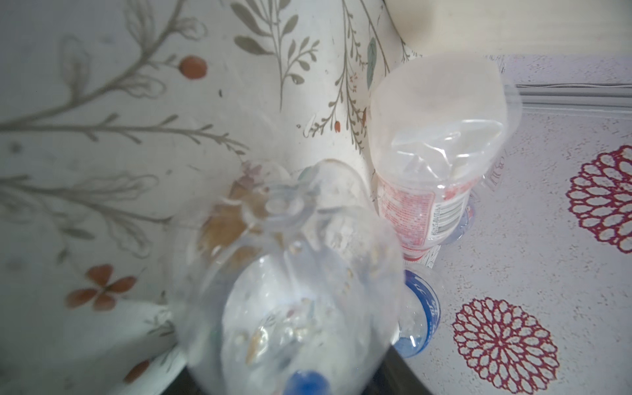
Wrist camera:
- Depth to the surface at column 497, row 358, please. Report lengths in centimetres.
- 48.6 centimetres
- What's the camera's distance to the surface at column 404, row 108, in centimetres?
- 9.5 centimetres
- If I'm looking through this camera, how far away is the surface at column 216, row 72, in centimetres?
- 6.9 centimetres
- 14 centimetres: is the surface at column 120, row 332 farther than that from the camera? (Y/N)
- N
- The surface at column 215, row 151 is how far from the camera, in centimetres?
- 7.6 centimetres
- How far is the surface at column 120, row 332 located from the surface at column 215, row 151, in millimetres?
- 62 millimetres
